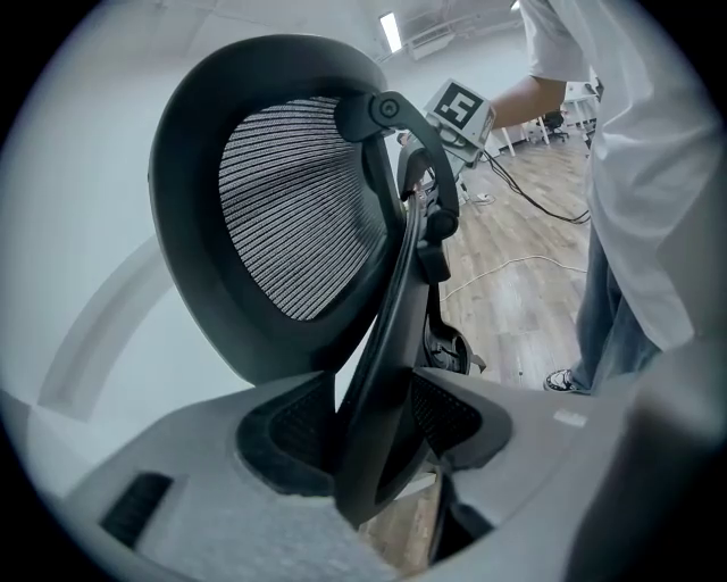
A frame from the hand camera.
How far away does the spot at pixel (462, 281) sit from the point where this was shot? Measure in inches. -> 54.0 inches.
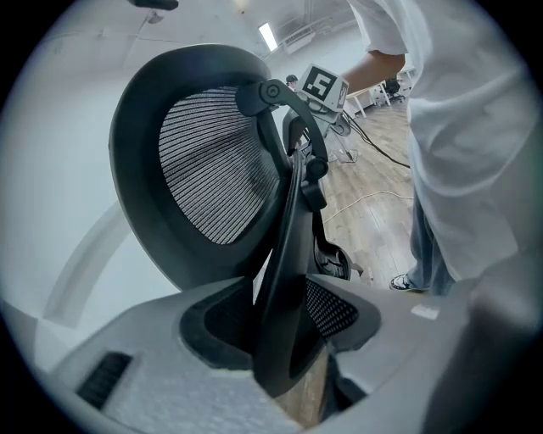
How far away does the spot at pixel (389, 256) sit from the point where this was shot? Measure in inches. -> 30.1 inches.
